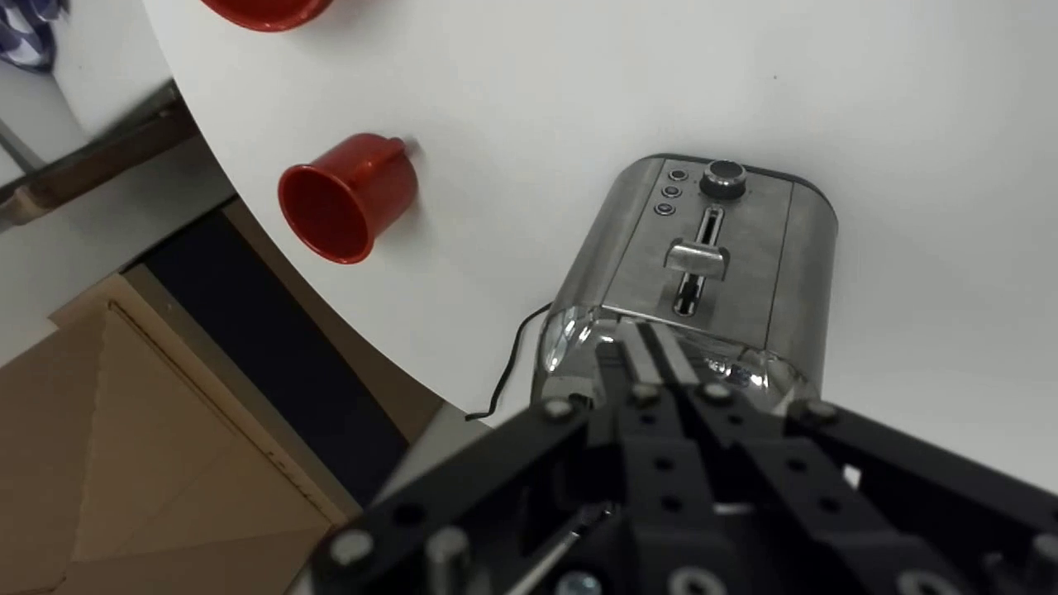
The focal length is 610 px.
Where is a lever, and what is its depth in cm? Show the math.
Pixel: (697, 260)
Opposite edges: (667, 252), (727, 264)
Size in the image = √((727 − 667)² + (264 − 252)²) = 61 px
True size ≈ 3.0 cm
Depth = focal length × true size / size in the image = 610 × 3.0 / 61 = 30.0 cm
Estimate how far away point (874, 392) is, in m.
0.48
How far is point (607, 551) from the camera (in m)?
0.09
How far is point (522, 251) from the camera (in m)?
0.55
